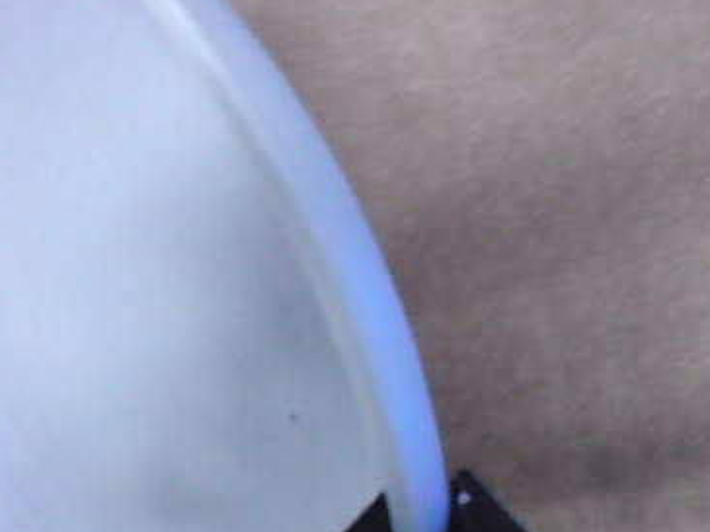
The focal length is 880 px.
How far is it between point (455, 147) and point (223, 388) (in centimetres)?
17.1

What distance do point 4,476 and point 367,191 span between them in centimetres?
16.2

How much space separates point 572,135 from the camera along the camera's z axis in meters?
0.280

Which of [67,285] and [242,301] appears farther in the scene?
[67,285]

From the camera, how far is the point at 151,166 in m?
0.144

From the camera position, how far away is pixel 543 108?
0.286 metres

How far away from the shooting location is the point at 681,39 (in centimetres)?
25.9

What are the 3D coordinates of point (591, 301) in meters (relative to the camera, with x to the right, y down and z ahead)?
(0.075, 0.011, 0.277)

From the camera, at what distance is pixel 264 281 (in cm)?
13.7

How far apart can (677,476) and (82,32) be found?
0.210 meters

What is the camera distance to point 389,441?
0.320 feet

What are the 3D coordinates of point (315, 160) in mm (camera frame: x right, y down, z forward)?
(-4, -11, 97)

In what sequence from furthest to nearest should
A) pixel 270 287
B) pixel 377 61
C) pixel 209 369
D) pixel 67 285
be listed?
pixel 377 61
pixel 67 285
pixel 209 369
pixel 270 287

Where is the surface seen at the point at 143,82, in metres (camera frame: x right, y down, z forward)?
(-0.031, -0.027, 0.135)

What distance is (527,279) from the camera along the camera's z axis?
289mm

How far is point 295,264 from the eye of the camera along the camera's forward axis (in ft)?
0.426

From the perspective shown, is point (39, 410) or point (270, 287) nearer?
point (270, 287)

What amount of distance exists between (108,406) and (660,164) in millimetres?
173

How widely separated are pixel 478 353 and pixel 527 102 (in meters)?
0.086

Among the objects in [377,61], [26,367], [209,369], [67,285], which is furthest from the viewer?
[377,61]

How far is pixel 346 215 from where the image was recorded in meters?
0.098

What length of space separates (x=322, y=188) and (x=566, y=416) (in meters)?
0.208

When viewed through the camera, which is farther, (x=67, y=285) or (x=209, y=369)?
(x=67, y=285)
